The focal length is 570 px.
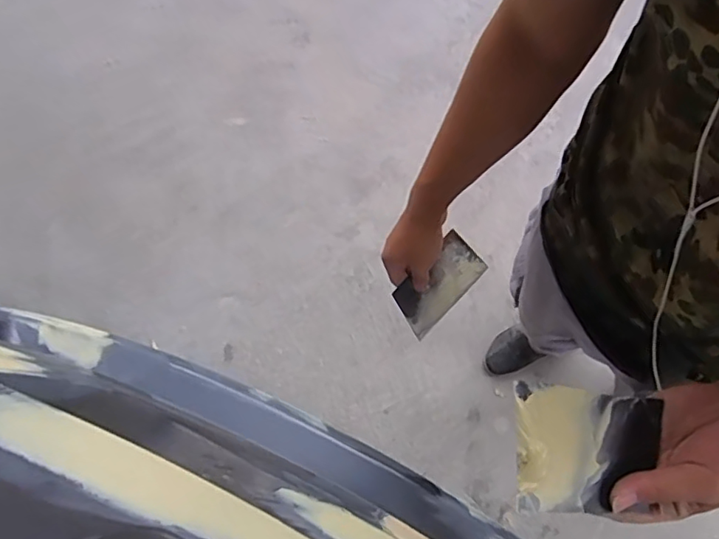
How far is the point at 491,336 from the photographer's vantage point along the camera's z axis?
1.362 meters

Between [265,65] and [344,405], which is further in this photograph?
[265,65]

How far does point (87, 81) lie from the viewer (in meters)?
1.618

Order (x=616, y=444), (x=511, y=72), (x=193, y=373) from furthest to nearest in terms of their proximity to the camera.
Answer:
(x=193, y=373) → (x=511, y=72) → (x=616, y=444)

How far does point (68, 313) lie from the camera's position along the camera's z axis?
1.377 m

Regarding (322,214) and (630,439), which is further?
(322,214)

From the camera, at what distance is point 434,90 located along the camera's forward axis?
1533 millimetres

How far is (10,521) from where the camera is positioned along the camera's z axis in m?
0.333

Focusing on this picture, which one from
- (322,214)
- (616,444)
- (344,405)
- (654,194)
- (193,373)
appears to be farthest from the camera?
(322,214)

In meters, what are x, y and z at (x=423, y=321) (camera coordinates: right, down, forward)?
(0.084, 0.069, 0.726)

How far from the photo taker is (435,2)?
5.122 feet

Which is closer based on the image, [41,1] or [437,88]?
[437,88]

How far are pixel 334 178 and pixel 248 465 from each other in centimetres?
96.2

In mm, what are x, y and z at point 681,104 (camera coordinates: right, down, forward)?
(171, -88, 289)

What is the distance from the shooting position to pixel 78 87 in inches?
63.62

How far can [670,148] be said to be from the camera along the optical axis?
13.02 inches

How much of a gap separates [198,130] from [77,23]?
0.463 metres

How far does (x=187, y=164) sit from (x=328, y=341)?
585mm

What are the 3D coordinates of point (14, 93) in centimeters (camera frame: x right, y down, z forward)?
(-88.2, -45.0, 163.3)

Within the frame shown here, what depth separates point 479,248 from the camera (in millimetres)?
1379

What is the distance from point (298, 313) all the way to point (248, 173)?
14.74 inches

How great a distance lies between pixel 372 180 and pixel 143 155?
0.590 metres

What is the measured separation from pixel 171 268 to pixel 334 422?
21.27 inches
